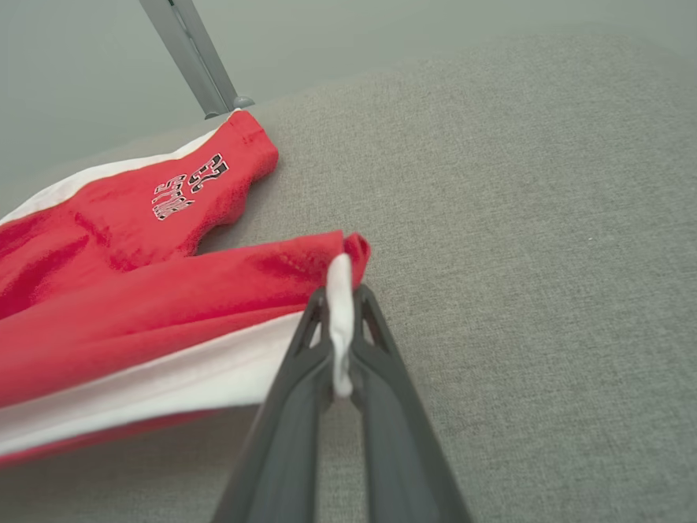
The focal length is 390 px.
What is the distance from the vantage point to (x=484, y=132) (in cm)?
27.0

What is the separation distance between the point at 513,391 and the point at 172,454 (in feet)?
0.515

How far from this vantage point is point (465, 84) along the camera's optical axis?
0.319 m

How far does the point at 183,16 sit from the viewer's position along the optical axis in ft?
1.969

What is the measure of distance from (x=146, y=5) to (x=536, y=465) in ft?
2.441

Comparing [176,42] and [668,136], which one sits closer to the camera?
[668,136]

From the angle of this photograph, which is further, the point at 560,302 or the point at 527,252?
the point at 527,252

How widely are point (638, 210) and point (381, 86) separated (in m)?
0.231

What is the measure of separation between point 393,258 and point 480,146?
0.351 ft

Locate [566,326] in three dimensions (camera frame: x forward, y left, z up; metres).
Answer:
(0.176, -0.096, -0.029)

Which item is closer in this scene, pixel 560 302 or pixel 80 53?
pixel 560 302

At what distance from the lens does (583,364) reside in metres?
0.165

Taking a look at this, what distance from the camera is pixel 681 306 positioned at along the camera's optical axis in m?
0.172

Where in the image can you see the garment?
[84, 298]

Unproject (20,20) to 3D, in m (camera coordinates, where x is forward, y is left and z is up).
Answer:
(0.566, 0.515, 0.381)

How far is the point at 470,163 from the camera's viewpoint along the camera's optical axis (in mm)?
254

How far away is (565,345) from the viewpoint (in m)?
0.171

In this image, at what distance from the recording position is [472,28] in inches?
25.37
